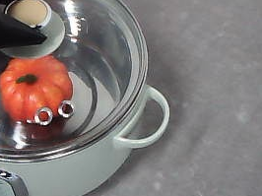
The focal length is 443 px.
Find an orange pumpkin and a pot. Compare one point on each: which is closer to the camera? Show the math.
Orange pumpkin: at (35, 85), depth ≈ 47.7 cm
Pot: at (86, 166), depth ≈ 43.1 cm
Compare the depths: 43.1 < 47.7
Answer: pot
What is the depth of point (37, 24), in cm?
41.7
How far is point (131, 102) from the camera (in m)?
0.441
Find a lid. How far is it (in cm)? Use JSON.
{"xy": [86, 33], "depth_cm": 55.2}
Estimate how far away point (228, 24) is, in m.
0.691
